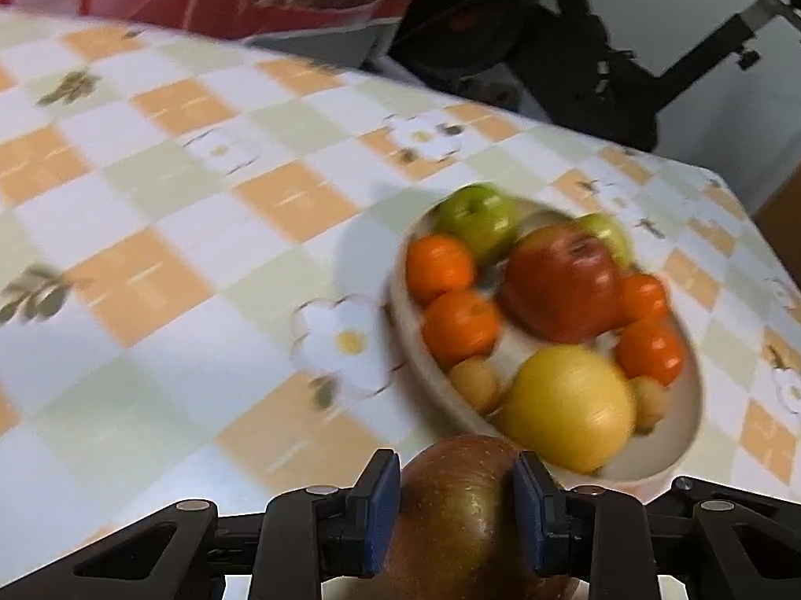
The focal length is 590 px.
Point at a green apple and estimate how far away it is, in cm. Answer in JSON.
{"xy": [480, 215], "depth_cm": 30.8}
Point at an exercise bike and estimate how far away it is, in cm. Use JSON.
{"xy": [475, 13], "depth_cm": 123.6}
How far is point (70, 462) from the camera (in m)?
0.18
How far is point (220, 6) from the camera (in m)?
0.81
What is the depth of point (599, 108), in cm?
121.2
